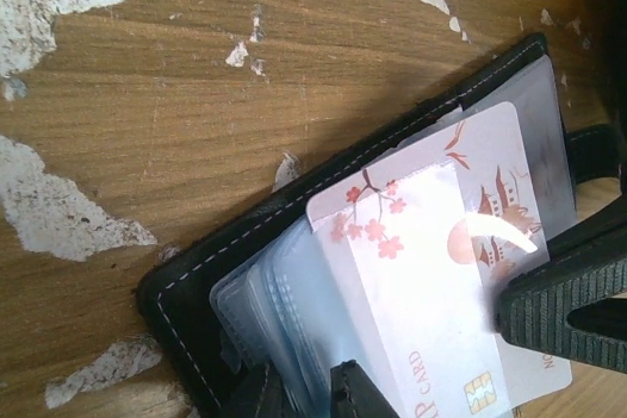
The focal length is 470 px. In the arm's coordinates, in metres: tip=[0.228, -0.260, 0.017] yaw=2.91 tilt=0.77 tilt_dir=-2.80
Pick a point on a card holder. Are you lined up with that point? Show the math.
Card holder: at (179, 305)
Where the gripper would land if it went straight down: (277, 380)
Gap right in the picture ≈ -0.023 m
Gap up in the picture ≈ 0.021 m
Picture right, in the arm's axes = (cos(yaw), sin(yaw)) = (cos(2.91), sin(2.91)) = (-0.973, 0.230)
Picture up, in the arm's axes = (-sin(yaw), cos(yaw)) = (-0.230, -0.973)
Move = gap right × picture right + gap up × picture up = -0.023 × (-0.973, 0.230) + 0.021 × (-0.230, -0.973) = (0.018, -0.026) m
Goal = tip + move = (0.228, -0.260) + (0.018, -0.026) = (0.246, -0.286) m
Distance to move = √(0.018² + (-0.026)²) = 0.032 m
Lined up (within 0.02 m)? 0.032 ≥ 0.02, so no
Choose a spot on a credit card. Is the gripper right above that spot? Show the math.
Credit card: at (423, 293)
Where the gripper would land if it went straight down: (277, 380)
Gap right in the picture ≈ 0.031 m
Gap up in the picture ≈ 0.018 m
Picture right, in the arm's axes = (cos(yaw), sin(yaw)) = (cos(2.91), sin(2.91)) = (-0.973, 0.230)
Picture up, in the arm's axes = (-sin(yaw), cos(yaw)) = (-0.230, -0.973)
Move = gap right × picture right + gap up × picture up = 0.031 × (-0.973, 0.230) + 0.018 × (-0.230, -0.973) = (-0.034, -0.010) m
Goal = tip + move = (0.228, -0.260) + (-0.034, -0.010) = (0.194, -0.270) m
Distance to move = √((-0.034)² + (-0.010)²) = 0.035 m
Lined up (within 0.02 m)? 0.035 ≥ 0.02, so no
